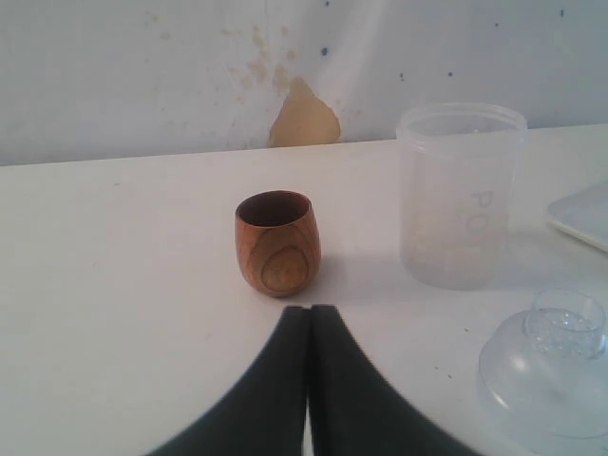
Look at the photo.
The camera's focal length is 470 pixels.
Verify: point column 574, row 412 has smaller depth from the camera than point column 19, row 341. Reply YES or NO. YES
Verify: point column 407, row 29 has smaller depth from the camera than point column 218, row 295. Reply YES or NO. NO
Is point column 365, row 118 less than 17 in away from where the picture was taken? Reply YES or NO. NO
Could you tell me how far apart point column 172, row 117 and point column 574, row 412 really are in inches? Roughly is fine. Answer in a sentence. Between point column 172, row 117 and point column 574, row 412, the distance is 27 in.
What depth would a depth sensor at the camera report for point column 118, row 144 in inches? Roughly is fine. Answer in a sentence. Measured from the camera, point column 118, row 144 is 32 in away.
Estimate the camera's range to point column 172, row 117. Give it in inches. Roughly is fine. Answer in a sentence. In this image, the depth of point column 172, row 117 is roughly 31 in.
